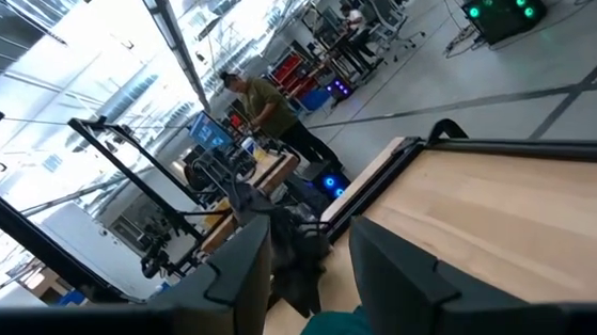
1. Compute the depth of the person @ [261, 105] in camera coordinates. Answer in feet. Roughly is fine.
12 feet
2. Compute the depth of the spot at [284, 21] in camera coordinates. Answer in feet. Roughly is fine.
18 feet
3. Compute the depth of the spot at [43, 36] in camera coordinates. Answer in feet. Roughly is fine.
8 feet
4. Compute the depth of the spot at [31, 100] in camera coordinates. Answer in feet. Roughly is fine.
12 feet
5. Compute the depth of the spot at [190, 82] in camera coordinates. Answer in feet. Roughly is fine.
16 feet
